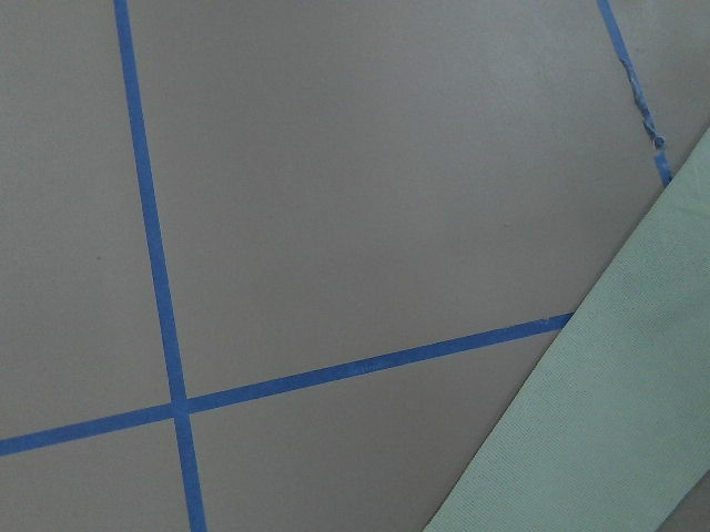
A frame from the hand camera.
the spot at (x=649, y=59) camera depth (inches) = 17.3
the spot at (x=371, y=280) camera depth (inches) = 14.8
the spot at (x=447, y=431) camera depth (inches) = 14.2
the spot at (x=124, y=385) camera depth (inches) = 13.7
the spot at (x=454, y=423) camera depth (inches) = 14.2
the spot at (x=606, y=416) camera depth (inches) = 14.5
